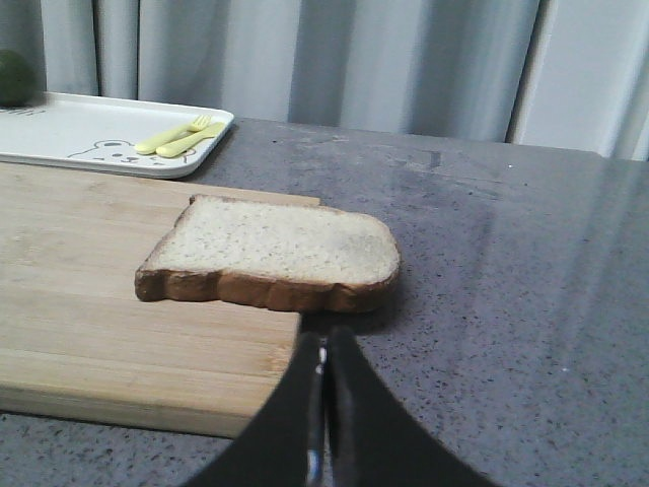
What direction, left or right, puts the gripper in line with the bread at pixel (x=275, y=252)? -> Confirmed: left.
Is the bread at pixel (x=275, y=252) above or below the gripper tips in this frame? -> The bread at pixel (x=275, y=252) appears above the gripper tips in the frame.
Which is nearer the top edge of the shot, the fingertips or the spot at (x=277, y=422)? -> The fingertips are nearer the top of the shot than the spot at (x=277, y=422).
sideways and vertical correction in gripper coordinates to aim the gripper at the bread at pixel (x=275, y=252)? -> It's 3.0 cm left and 3.9 cm down in the gripper's frame.
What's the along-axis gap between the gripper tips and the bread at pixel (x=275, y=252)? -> 16.2 cm or so.
